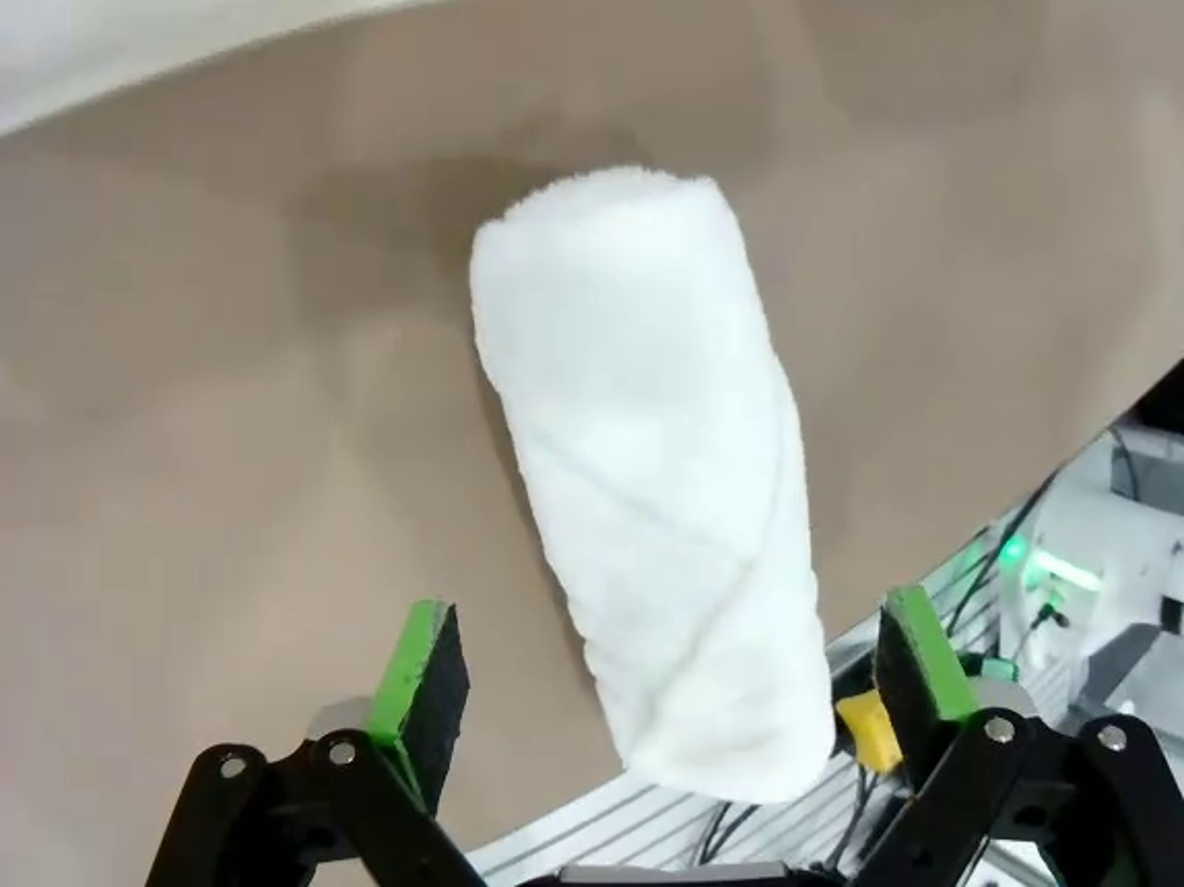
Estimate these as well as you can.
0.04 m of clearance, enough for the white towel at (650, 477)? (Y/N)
N
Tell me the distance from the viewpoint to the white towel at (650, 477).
The camera is 20.3 cm from the white towel at (650, 477).
